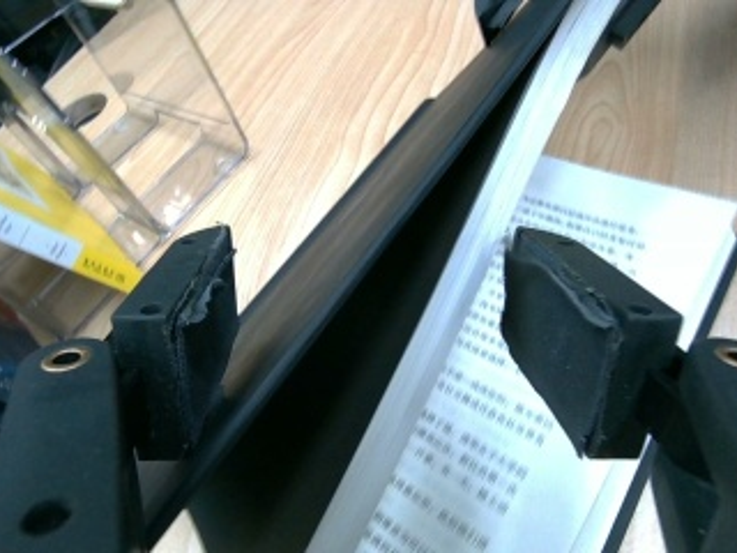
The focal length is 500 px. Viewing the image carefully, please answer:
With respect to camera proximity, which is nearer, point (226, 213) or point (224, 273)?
point (224, 273)

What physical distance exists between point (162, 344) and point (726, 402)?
0.072 metres

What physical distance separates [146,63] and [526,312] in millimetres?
304

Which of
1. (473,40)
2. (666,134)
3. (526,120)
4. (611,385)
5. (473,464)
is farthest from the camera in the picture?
(473,40)

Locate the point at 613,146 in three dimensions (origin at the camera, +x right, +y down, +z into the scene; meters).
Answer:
(0.124, -0.066, 0.260)

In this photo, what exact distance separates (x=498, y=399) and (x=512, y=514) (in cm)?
3.6

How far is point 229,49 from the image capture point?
1.339 feet

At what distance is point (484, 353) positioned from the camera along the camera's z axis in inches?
7.26

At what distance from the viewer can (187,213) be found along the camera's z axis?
301 mm

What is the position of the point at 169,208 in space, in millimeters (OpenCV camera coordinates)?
(-125, -43, 306)

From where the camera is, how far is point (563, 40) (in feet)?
0.452

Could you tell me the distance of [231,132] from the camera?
0.312 meters

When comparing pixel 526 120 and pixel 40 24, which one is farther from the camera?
pixel 40 24

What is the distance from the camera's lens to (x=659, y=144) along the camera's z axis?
25.5 cm

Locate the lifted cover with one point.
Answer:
(358, 277)

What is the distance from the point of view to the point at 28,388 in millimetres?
59

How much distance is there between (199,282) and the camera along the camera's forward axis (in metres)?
0.081
